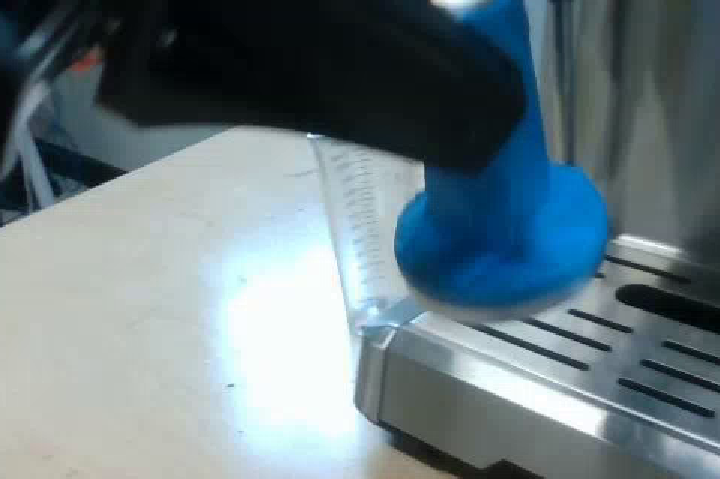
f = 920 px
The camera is 26 cm above the table.
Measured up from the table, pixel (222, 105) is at 21 cm.
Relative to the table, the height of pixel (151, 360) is 0 cm.
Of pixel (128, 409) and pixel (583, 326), pixel (128, 409) is lower.
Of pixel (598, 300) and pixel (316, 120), pixel (316, 120) is higher.
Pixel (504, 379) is 5 cm above the table.
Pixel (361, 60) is 22 cm above the table.
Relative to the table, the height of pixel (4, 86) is 23 cm.
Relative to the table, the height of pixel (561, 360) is 5 cm.
